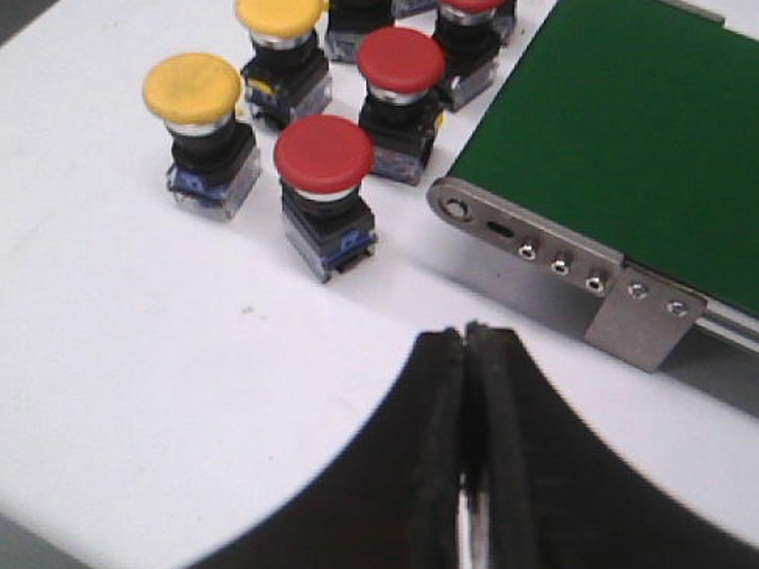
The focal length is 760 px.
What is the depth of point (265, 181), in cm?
37.7
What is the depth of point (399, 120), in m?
0.35
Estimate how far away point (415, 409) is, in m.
0.09
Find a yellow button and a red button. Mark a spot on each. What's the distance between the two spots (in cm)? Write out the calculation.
Yellow button: at (195, 88), depth: about 31.0 cm
Red button: at (323, 155), depth: about 29.7 cm
Gap in the image plane: about 6.1 cm
Depth gap = 31.0 - 29.7 = 1.3 cm
Total distance = sqrt(gap in the image plane^2 + depth gap^2) = sqrt(6.1^2 + 1.3^2) = 6.2 cm
